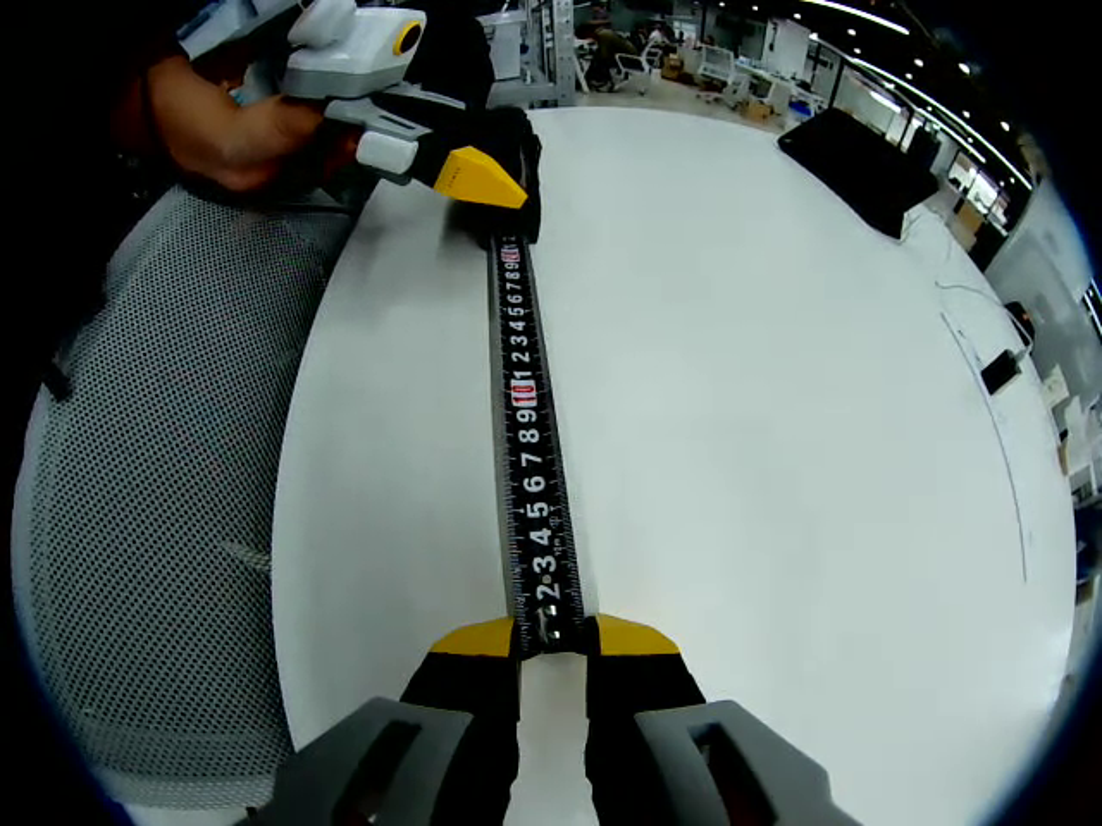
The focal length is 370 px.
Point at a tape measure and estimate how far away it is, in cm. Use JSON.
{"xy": [538, 532], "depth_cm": 12.0}
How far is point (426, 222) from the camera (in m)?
0.229
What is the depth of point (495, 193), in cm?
16.7
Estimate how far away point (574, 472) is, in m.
0.150
